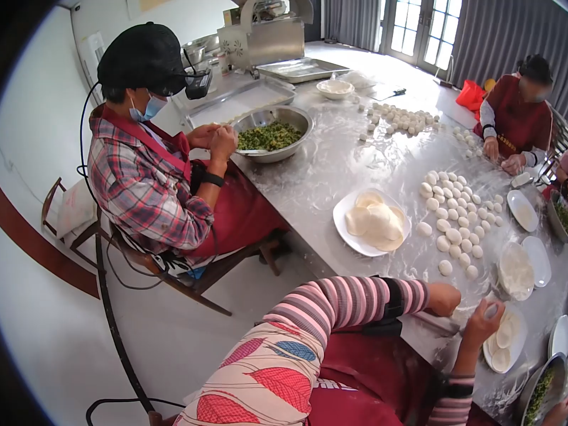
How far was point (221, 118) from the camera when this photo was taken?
0.873m

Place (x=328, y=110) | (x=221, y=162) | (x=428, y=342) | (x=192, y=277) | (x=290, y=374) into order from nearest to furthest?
(x=290, y=374) < (x=428, y=342) < (x=221, y=162) < (x=192, y=277) < (x=328, y=110)

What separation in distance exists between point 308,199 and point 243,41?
109.4 cm

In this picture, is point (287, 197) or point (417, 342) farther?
point (287, 197)

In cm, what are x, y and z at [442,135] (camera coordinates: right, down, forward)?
(66.8, -34.3, 71.2)

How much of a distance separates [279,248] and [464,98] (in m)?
3.045

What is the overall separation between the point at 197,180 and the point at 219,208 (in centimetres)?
12.0

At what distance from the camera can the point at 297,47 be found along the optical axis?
113.3 cm

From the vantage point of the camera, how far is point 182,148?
0.543 meters

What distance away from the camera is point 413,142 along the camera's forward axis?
0.694 m

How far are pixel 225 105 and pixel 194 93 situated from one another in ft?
2.235

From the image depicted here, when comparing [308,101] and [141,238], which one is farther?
[308,101]

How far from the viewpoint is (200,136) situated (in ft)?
1.991

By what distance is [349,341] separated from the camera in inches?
15.84

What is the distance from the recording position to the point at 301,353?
0.602 feet

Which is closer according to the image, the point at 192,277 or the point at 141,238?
the point at 141,238

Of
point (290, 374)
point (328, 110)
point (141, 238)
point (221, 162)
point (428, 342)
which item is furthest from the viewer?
point (328, 110)

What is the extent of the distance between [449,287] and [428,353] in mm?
169

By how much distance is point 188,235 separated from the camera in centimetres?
47.6

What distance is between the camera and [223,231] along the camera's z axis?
0.645 meters

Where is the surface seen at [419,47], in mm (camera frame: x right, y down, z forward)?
(2601, -3431, 2805)

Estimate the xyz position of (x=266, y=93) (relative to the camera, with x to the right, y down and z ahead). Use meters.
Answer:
(-0.106, -0.598, 0.978)

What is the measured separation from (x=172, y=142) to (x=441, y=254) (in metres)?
0.799
